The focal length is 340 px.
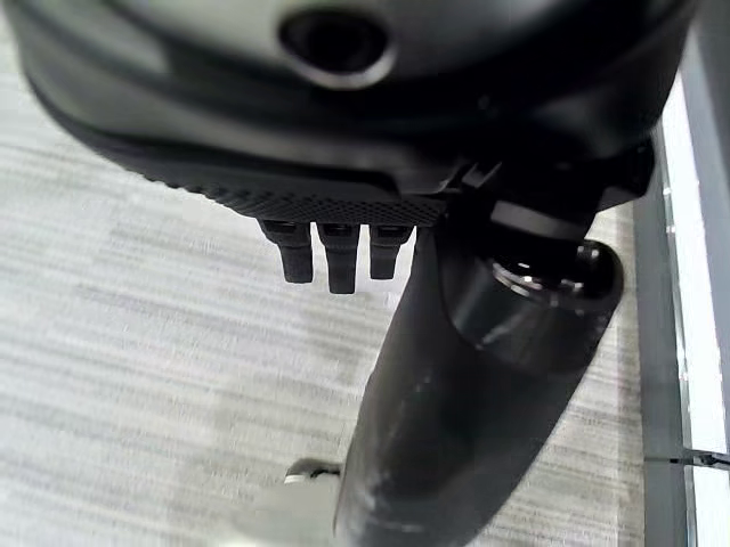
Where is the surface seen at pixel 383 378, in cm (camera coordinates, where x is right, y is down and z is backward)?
(0.1, 2.3, -8.6)

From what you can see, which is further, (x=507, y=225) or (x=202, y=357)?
(x=202, y=357)

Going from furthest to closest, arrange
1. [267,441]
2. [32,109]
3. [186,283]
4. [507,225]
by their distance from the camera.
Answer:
[32,109], [186,283], [267,441], [507,225]

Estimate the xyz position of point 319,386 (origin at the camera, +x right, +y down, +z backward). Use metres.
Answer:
(-0.091, 0.149, -0.514)

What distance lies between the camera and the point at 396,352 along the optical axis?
0.082 m

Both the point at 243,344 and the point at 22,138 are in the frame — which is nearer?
the point at 243,344

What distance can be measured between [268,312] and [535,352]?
1.722 ft

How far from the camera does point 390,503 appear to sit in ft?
0.284

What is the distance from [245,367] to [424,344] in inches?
19.79

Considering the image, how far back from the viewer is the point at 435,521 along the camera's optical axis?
3.35 inches

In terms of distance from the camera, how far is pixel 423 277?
0.073 m

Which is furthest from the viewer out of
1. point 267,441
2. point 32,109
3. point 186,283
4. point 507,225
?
point 32,109

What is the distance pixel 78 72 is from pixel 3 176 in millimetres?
832

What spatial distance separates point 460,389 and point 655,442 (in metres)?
0.632

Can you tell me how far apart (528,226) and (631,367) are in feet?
2.063

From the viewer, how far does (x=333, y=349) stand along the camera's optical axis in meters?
0.532

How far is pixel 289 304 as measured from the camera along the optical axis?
55.1cm

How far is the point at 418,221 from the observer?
0.080m

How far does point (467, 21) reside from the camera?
0.143ft

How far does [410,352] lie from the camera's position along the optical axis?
0.077 meters

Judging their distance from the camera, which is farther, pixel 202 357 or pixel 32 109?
pixel 32 109

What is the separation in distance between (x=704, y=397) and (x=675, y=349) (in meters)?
0.112

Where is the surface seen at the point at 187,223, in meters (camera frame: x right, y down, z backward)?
(-0.326, -0.106, -0.584)
